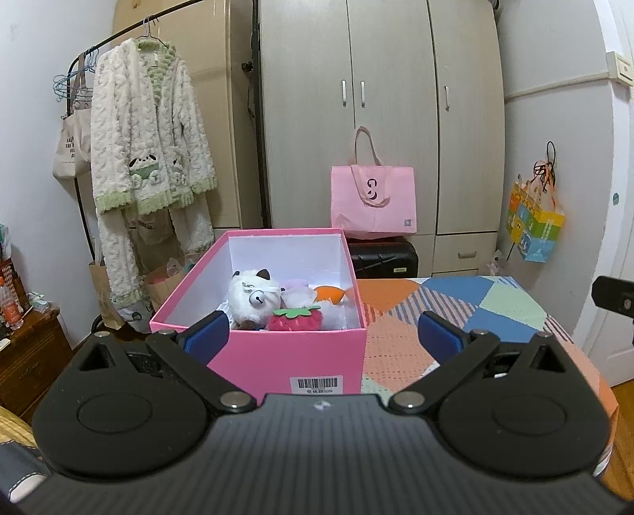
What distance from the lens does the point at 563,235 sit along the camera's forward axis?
0.75 meters

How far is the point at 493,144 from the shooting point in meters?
1.09

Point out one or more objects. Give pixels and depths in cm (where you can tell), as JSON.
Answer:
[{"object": "red plush strawberry", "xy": [295, 320], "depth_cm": 33.6}, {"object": "white plush animal", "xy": [254, 297], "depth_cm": 35.2}, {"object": "orange plush", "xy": [333, 293]}, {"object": "pink box", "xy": [293, 357], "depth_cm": 24.5}]

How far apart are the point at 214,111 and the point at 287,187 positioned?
1.603ft

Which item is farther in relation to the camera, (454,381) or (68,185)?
(68,185)

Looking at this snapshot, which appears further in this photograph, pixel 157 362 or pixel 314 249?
pixel 314 249

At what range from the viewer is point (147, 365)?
3.01 inches

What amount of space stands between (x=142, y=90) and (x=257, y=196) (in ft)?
2.55

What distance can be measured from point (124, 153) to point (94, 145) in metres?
0.11

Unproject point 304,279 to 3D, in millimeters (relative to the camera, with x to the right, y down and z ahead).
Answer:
(-28, 62, 531)

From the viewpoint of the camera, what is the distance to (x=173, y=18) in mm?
983

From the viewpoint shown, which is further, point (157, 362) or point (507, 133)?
point (507, 133)

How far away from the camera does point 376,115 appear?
1067mm

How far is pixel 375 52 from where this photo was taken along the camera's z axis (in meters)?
0.98

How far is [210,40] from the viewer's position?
1.03 m

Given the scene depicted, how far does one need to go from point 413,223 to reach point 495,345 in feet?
3.32

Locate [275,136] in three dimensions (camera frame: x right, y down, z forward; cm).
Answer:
(-17.1, -42.1, 109.3)

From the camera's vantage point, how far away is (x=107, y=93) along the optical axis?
0.65 meters
